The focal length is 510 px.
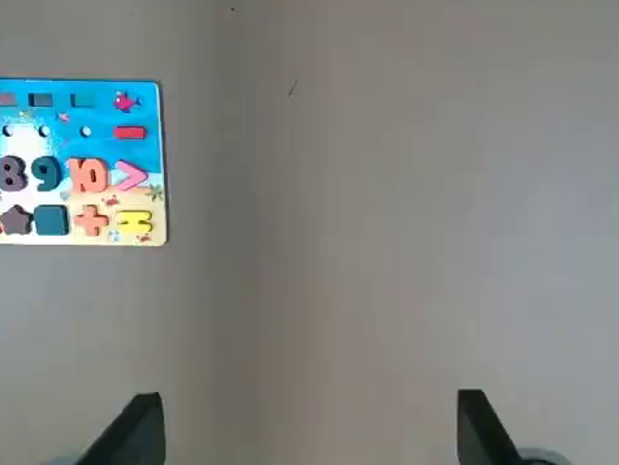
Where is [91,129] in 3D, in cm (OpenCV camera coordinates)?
(-23.2, -11.0, 54.9)

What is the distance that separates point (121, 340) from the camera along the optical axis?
1.988 feet

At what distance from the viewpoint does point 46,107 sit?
54.6 centimetres

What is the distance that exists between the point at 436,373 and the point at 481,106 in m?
0.31

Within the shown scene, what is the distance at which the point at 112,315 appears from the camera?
599mm

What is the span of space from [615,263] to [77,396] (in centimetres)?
64.8

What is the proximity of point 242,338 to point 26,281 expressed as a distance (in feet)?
0.83

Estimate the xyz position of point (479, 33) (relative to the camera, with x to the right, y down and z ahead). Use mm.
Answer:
(175, -205, 500)

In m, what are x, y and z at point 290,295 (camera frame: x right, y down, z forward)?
(-0.020, 0.071, 0.580)

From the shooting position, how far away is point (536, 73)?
50.4 cm

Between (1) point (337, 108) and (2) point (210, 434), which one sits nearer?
(1) point (337, 108)

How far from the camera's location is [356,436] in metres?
0.61

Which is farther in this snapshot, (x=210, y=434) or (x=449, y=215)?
(x=210, y=434)

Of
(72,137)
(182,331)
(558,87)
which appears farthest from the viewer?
(182,331)

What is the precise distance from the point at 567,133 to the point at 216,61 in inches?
14.95

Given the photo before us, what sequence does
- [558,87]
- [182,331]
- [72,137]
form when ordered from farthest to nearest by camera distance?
1. [182,331]
2. [72,137]
3. [558,87]

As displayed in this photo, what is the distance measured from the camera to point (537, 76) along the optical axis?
505 mm

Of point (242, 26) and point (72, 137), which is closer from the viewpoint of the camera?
point (242, 26)

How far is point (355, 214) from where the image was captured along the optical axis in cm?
55.5

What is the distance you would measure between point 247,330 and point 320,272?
11.0cm

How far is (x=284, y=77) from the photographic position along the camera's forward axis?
527mm

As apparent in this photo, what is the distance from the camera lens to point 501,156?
0.53 m

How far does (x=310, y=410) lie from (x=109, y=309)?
263mm
